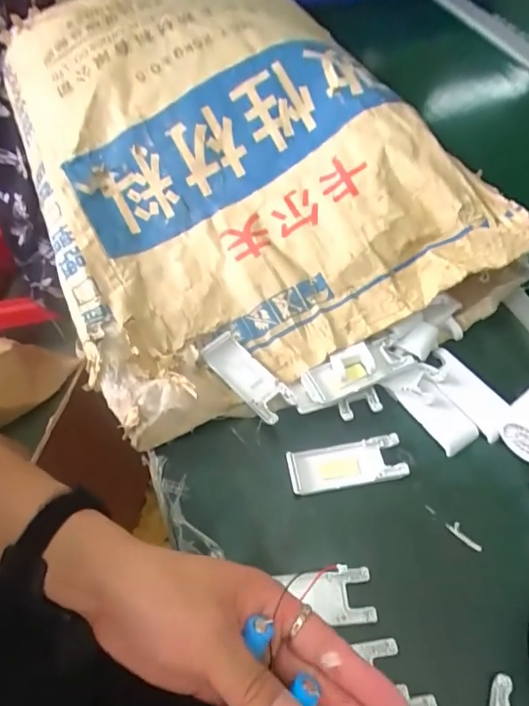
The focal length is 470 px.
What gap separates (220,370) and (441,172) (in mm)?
300

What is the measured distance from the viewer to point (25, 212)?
1.15m

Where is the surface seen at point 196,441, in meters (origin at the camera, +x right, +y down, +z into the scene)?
(-0.066, 0.087, 0.455)

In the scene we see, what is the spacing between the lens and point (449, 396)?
0.46 meters

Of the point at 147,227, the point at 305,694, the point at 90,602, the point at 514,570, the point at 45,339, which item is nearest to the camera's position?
the point at 305,694

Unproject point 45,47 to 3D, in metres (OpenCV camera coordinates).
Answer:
(-0.317, -0.441, 0.707)

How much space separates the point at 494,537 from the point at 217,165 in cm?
49.4

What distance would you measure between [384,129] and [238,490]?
1.305ft

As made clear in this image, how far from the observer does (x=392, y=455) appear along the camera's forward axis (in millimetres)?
436

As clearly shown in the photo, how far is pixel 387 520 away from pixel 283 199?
0.36m

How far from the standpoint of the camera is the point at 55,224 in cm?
57.3

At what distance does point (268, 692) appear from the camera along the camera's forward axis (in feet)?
0.71

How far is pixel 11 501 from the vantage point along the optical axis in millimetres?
308

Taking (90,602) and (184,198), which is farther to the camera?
(184,198)

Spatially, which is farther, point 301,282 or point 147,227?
point 147,227

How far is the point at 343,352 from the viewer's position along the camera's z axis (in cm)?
46.4

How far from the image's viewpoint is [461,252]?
1.598 ft

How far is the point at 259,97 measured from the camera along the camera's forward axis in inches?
23.41

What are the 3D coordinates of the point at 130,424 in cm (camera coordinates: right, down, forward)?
(-12.2, 6.6, 42.7)

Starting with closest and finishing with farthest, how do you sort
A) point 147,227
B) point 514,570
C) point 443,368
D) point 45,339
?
point 514,570 < point 443,368 < point 147,227 < point 45,339

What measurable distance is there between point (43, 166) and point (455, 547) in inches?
25.21

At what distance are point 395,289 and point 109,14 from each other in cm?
62.2

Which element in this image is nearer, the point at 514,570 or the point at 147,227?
the point at 514,570
